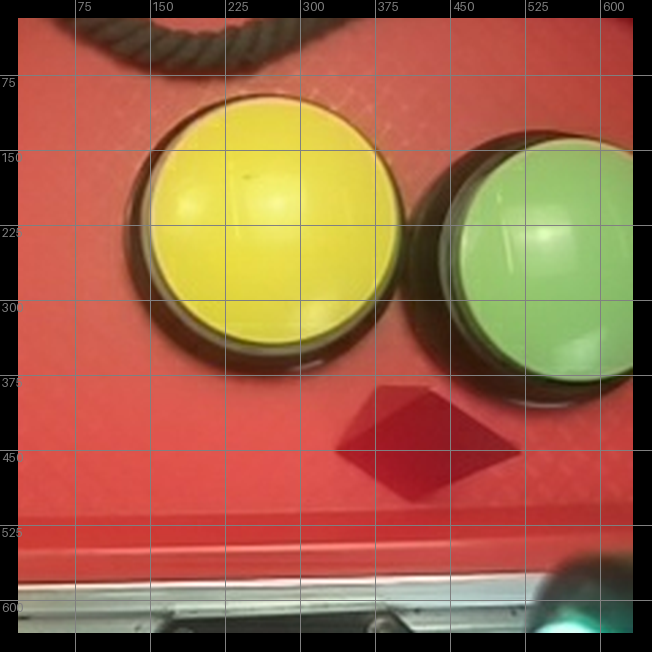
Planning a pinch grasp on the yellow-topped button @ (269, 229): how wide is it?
7.6 cm
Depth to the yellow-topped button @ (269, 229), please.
26.2 cm
